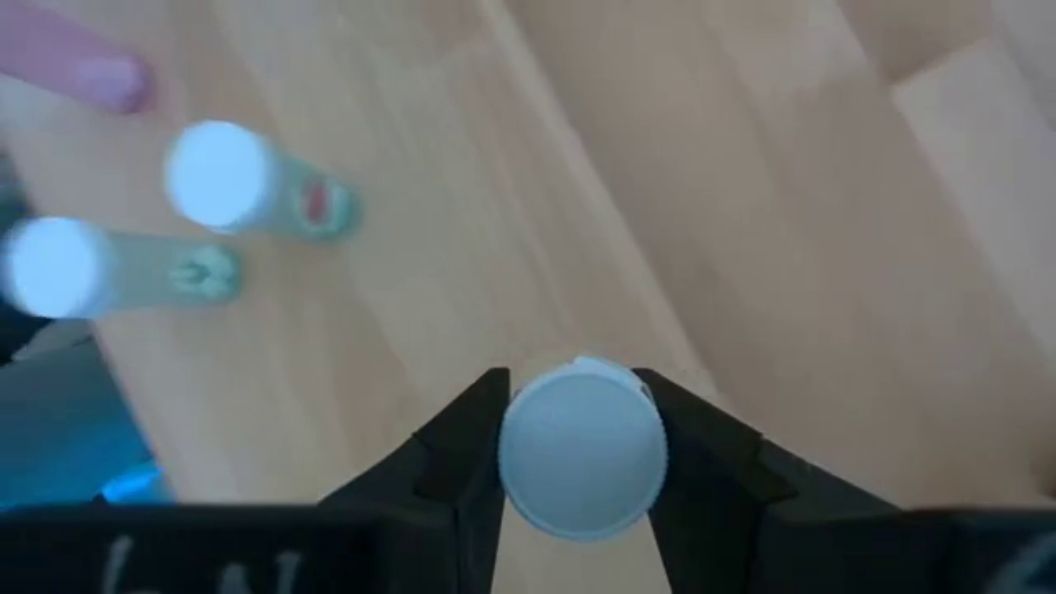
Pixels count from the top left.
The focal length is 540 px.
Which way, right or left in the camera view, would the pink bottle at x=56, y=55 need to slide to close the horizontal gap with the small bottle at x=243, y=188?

Right

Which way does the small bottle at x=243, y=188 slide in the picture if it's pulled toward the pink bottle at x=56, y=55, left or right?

Left

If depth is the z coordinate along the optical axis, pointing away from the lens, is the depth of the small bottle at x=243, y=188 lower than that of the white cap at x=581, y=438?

No

